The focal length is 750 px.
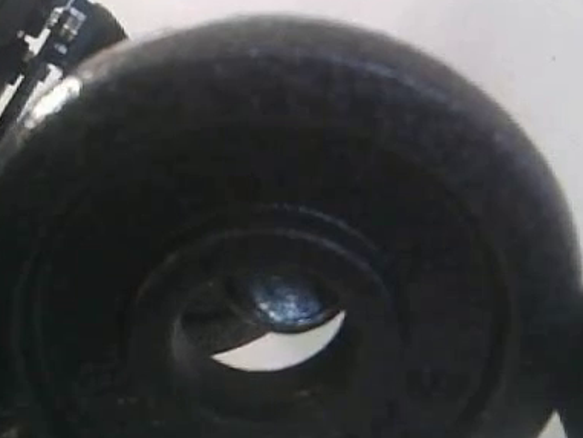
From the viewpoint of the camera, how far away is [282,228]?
0.305 ft

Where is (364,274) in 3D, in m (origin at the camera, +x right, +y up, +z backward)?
(0.009, -0.007, -0.096)

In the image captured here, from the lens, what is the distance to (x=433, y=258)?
9.6 centimetres

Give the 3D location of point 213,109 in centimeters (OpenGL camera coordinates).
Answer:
(-0.9, 1.3, -8.8)

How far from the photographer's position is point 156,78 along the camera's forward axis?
87 millimetres

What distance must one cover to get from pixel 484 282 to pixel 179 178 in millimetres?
40

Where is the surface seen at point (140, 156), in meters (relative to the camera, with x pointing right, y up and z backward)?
(-0.018, 0.007, -0.089)

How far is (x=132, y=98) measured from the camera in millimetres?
87

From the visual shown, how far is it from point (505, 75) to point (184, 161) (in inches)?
8.85

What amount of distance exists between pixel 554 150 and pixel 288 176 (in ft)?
0.68

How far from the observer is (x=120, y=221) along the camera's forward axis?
9.2cm

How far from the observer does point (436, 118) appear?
9.0cm

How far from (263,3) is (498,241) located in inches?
12.33

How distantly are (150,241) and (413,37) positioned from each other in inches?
9.76

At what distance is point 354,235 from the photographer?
0.310ft

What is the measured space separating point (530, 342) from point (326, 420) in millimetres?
28

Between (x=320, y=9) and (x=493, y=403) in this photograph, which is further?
(x=320, y=9)

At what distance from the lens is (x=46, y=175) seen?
0.292 feet

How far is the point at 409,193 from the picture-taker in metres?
0.09

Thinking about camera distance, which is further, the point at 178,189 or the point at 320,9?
the point at 320,9
